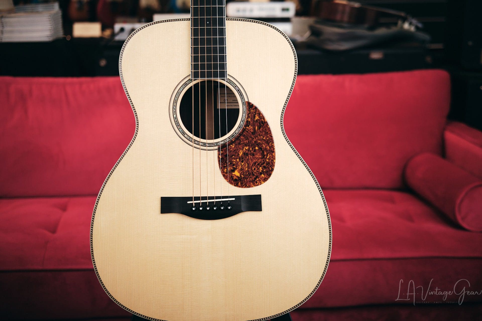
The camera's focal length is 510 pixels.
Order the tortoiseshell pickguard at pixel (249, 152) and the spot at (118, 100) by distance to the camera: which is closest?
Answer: tortoiseshell pickguard at pixel (249, 152)
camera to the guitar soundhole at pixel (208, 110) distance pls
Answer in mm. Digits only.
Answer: 864
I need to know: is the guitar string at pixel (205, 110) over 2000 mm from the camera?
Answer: no
